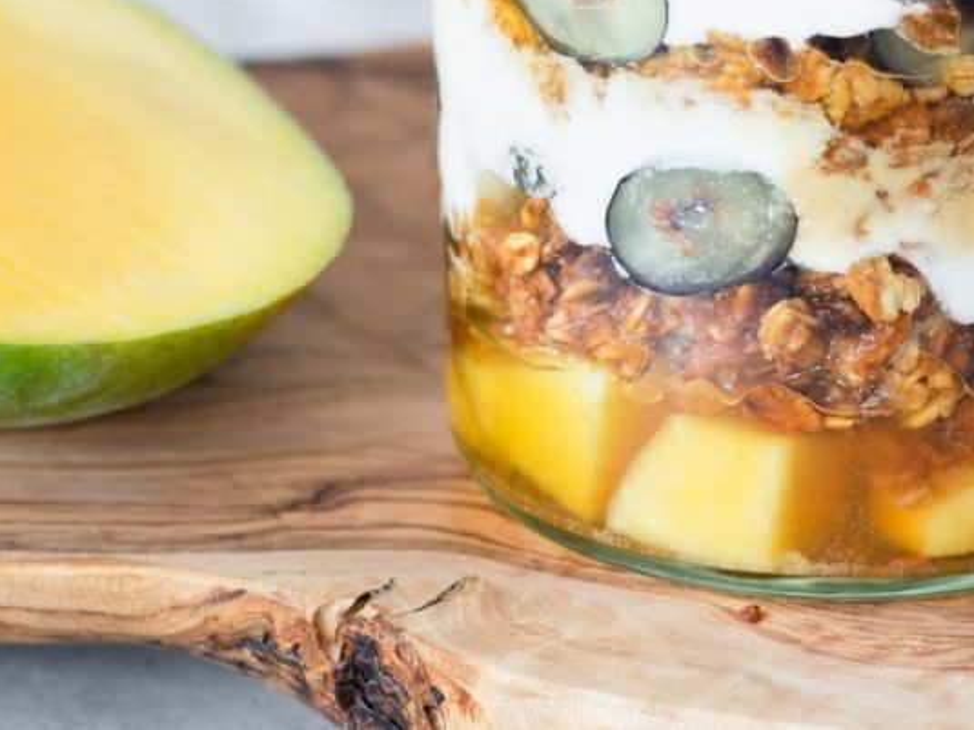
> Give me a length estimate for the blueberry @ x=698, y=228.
That's around 16 millimetres.
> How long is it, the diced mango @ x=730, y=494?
I'd say 20 millimetres.
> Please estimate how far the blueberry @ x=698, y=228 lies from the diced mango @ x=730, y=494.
Roughly 27 millimetres.
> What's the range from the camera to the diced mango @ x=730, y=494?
The camera is 393 millimetres from the diced mango @ x=730, y=494.
